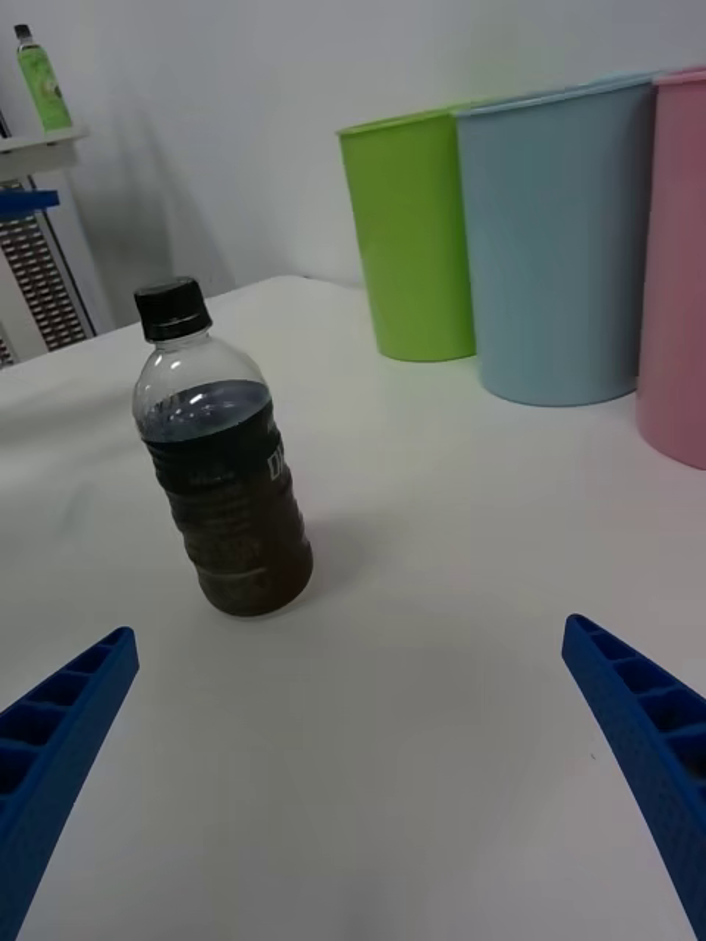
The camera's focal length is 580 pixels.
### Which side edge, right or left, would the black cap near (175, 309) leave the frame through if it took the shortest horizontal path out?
left

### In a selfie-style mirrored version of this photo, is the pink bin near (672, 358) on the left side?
yes

